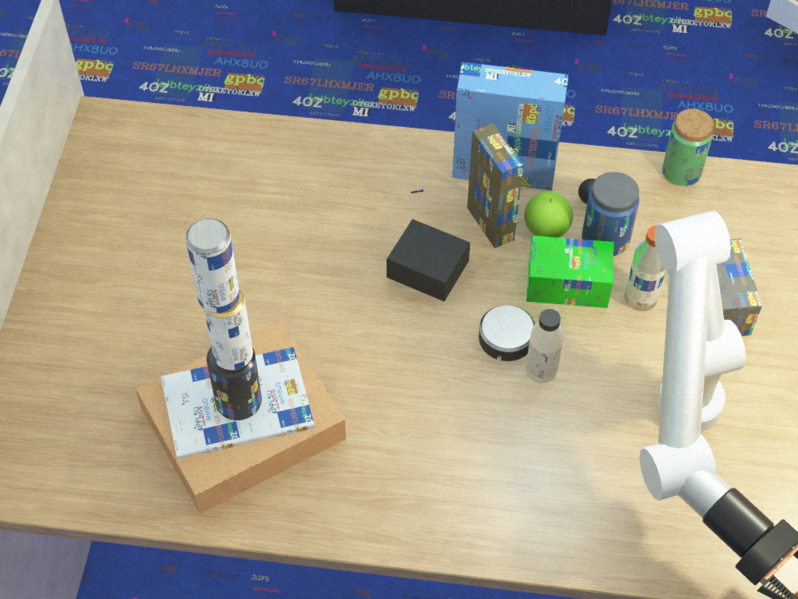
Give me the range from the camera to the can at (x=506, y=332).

About 2.08 m

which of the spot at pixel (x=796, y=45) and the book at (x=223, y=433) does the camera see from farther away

The spot at pixel (x=796, y=45)

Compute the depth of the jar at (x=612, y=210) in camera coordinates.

About 2.11 m

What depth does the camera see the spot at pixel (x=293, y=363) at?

About 2.01 m

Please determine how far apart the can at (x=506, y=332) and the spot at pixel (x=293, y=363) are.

About 0.32 m

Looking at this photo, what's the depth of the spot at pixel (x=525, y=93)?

About 2.12 m

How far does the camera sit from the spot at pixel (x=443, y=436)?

About 2.02 m

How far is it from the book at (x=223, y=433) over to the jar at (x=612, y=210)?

About 0.67 m

